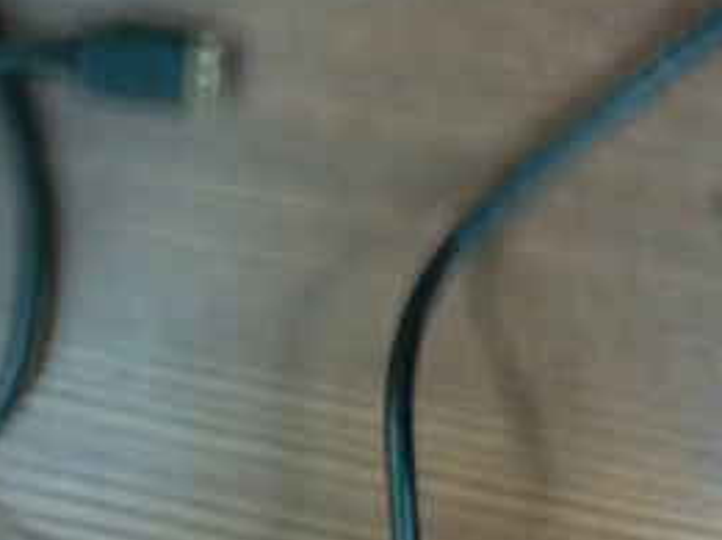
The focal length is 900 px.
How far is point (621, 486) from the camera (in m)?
0.20
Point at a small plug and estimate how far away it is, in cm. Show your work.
Location: (156, 65)
Edge pixels: (69, 57), (234, 71)
Size in the image = sqrt((234 - 69)**2 + (71 - 57)**2) = 166 px
Actual size ~ 3.4 cm
Distance = focal length * actual size / size in the image = 900 * 3.4 / 166 = 18.4 cm
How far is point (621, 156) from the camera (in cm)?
17.0
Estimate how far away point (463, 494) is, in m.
0.21
